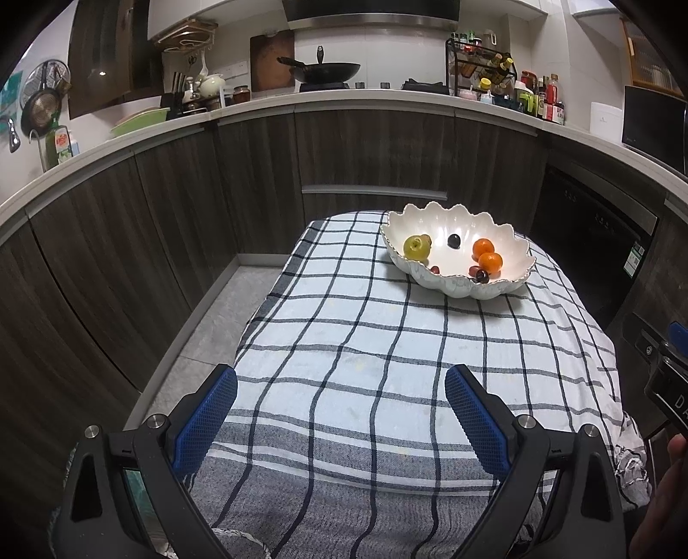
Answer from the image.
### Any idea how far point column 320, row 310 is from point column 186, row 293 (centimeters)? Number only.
78

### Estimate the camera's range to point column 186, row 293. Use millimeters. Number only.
916

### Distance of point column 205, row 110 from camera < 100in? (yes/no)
Yes

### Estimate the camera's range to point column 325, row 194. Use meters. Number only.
1.02

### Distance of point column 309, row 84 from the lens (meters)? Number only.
0.91

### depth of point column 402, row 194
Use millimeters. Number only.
965

